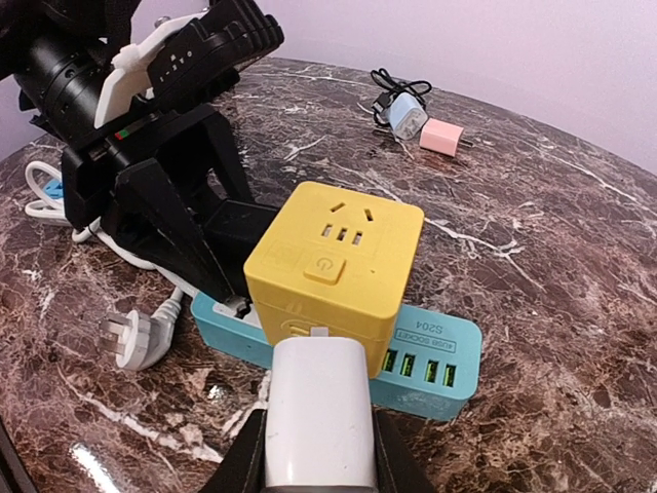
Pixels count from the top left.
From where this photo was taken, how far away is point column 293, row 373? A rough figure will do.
8 cm.

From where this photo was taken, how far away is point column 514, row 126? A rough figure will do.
45 cm.

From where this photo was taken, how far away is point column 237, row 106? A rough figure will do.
48 cm.

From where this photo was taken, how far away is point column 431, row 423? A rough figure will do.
17 cm.

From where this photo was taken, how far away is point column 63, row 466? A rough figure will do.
14 cm.

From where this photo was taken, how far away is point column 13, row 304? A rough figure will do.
22 cm.

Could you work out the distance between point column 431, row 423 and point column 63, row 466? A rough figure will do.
21 cm.

